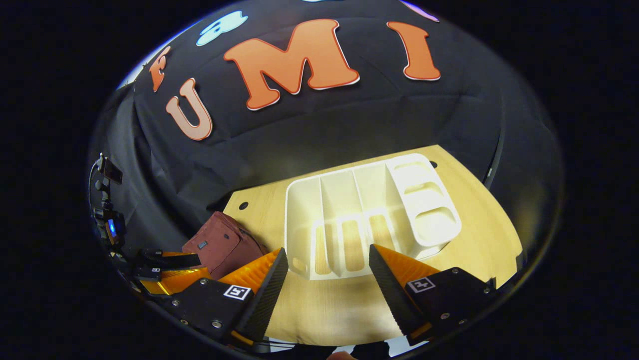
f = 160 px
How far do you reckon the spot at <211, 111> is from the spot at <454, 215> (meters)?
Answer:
Roughly 0.756 meters in a straight line.
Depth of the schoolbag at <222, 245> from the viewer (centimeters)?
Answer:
Estimated at 41.6 centimeters.
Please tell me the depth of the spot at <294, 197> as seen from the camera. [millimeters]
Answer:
393 millimeters from the camera.
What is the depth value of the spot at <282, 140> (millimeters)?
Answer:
Somewhere near 554 millimeters.
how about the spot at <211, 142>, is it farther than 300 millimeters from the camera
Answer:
Yes
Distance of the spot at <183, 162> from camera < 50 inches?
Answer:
Yes
